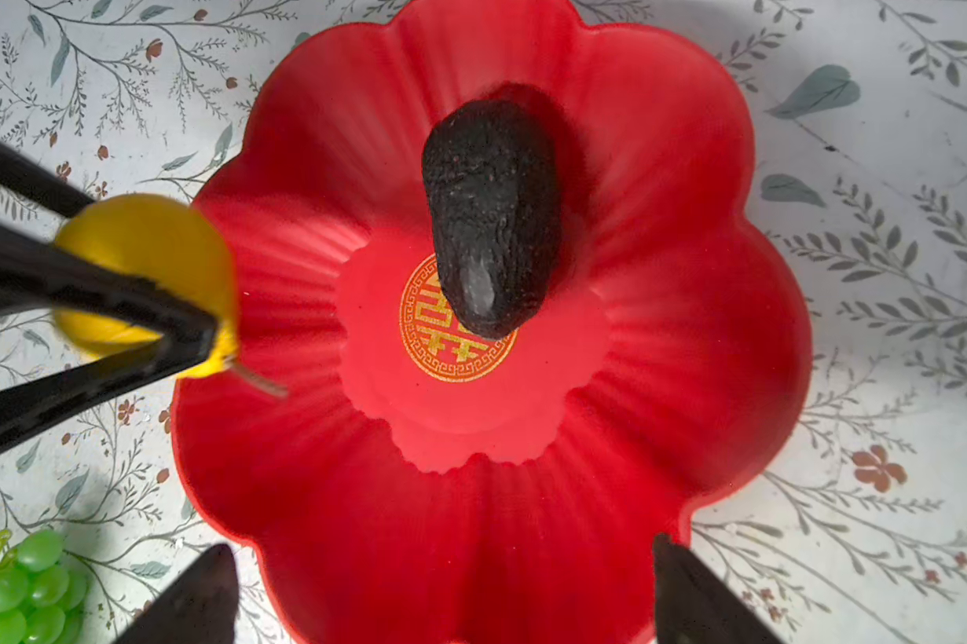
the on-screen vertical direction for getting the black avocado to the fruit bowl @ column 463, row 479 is down
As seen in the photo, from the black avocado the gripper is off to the left.
